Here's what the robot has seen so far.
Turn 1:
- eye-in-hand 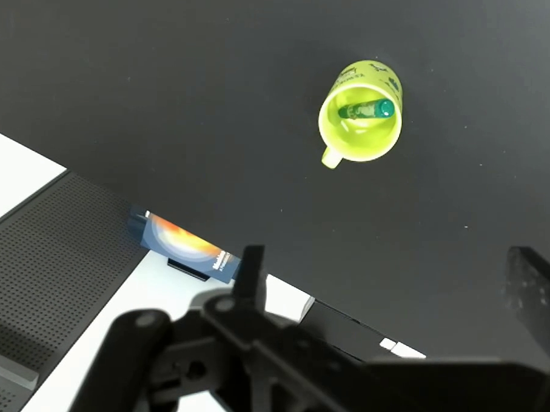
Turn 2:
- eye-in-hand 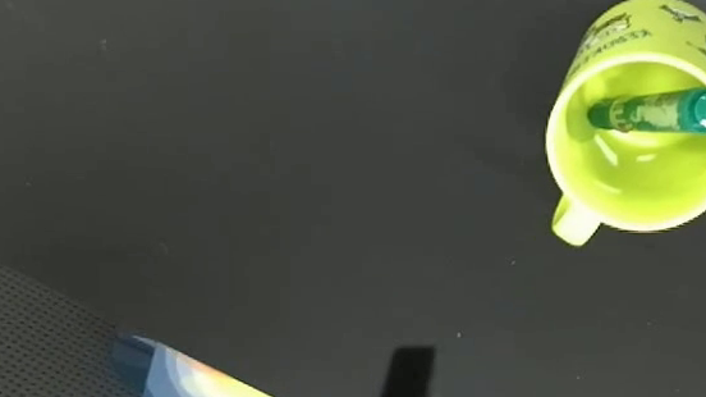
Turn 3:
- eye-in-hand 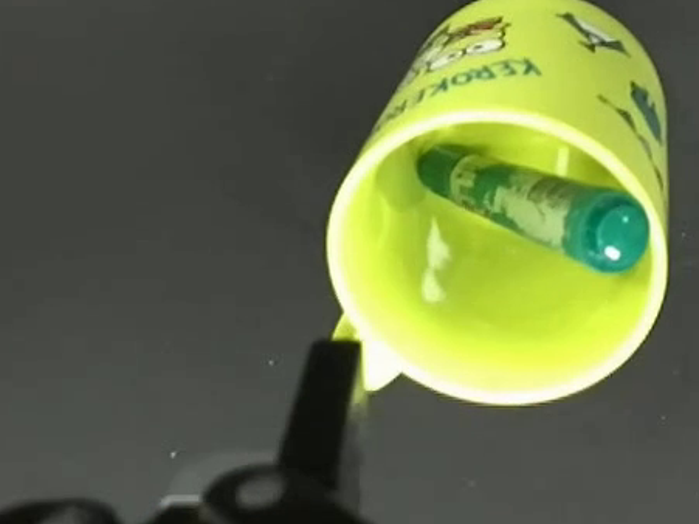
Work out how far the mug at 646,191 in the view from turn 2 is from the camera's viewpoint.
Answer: 0.442 m
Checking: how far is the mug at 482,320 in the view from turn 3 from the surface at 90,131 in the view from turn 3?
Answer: 0.168 m
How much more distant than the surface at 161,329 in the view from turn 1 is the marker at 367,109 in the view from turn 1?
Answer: 0.351 m
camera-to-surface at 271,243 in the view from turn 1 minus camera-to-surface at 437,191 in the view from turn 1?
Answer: 0.124 m
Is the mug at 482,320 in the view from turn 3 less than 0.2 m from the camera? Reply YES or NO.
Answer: NO
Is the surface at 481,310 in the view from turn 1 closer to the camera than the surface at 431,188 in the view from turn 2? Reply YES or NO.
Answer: NO
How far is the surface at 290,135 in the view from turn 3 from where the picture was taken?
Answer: 0.391 m
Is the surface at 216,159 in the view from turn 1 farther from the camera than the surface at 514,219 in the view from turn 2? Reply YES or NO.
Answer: YES
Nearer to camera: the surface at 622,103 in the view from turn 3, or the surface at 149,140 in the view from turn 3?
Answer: The surface at 622,103 in the view from turn 3
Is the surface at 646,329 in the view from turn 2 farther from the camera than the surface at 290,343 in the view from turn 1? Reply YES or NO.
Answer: YES
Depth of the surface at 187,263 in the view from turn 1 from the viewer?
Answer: 1.112 m
